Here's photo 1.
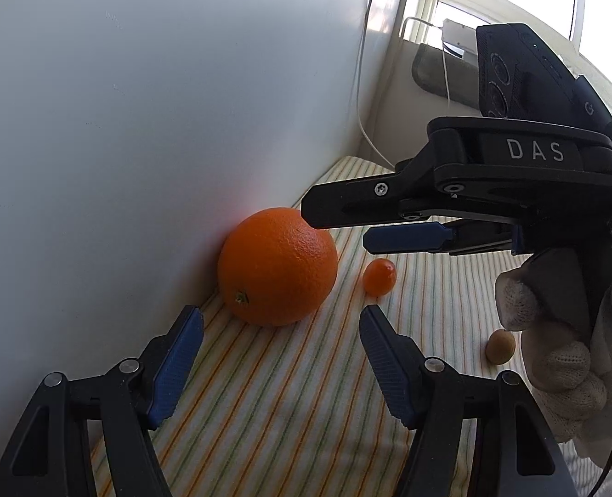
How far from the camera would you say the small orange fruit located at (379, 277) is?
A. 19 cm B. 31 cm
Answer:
A
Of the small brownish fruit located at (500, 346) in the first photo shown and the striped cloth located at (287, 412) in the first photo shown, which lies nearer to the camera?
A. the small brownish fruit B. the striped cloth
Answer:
B
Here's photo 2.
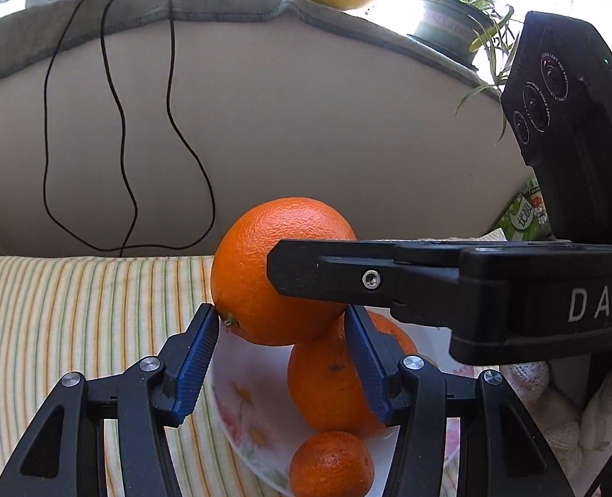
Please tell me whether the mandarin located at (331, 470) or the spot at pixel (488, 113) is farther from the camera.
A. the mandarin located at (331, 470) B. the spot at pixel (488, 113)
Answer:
B
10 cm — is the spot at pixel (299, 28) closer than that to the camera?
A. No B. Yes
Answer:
A
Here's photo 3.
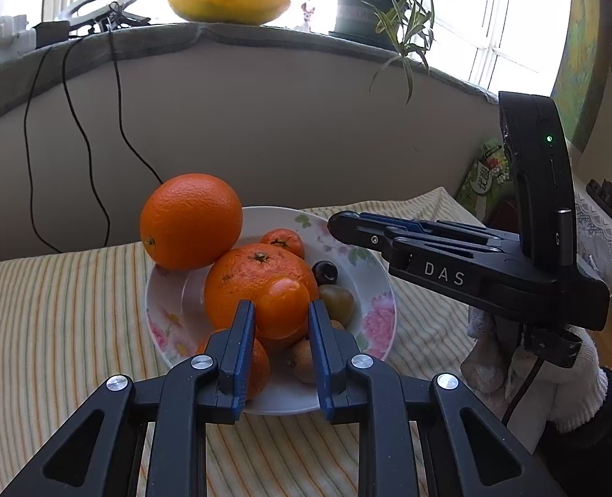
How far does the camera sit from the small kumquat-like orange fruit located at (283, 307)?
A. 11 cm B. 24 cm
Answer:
A
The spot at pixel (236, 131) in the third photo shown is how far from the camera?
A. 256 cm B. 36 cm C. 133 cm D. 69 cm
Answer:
B
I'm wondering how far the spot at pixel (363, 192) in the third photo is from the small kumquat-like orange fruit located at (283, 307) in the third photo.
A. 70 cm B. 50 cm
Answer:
B
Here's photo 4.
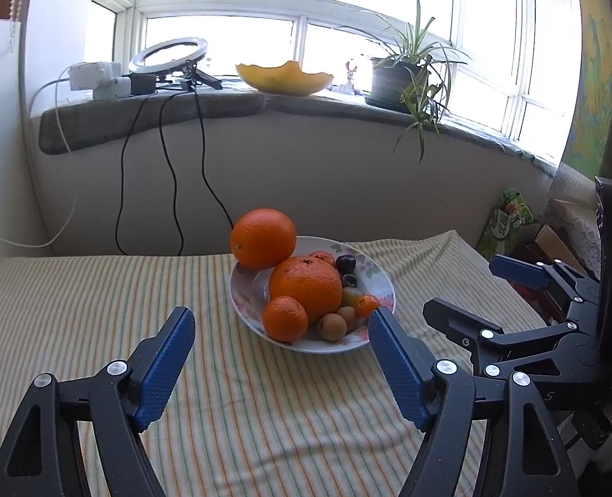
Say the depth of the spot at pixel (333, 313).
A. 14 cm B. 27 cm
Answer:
B
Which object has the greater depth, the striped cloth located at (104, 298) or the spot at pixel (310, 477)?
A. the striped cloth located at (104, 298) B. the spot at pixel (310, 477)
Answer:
A
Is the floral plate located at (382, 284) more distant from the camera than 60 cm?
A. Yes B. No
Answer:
B
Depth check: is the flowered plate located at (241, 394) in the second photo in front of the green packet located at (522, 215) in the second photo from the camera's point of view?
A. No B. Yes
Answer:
B
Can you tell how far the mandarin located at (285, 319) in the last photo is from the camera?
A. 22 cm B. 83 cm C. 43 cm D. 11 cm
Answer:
A
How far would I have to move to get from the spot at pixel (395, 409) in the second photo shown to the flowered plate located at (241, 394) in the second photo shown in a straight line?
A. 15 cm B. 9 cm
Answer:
B
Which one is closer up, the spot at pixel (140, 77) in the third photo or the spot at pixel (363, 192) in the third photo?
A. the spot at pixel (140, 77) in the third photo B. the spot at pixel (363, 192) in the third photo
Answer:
A
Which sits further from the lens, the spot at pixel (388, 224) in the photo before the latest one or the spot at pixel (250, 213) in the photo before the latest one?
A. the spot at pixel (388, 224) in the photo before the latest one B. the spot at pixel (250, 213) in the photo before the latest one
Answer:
B
